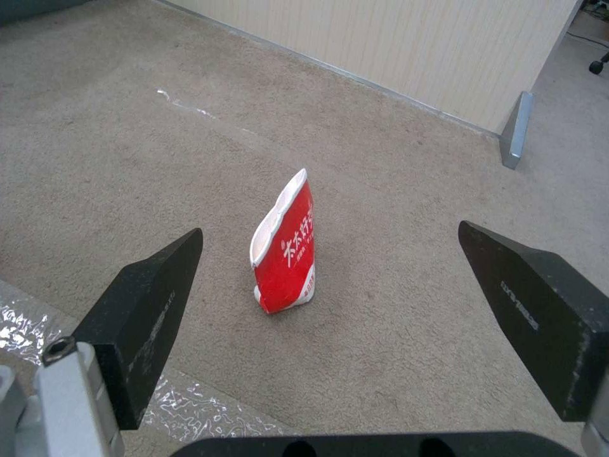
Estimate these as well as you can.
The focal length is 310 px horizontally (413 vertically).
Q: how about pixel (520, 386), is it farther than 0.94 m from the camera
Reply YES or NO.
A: NO.
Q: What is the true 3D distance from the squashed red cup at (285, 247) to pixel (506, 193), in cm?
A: 58.3 cm.
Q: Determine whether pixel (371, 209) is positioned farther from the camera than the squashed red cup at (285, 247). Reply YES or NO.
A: YES.
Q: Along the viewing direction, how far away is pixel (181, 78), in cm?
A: 70.5 cm.
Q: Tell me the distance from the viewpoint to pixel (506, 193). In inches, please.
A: 27.5 in.
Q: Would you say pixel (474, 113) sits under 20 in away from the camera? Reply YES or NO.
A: NO.
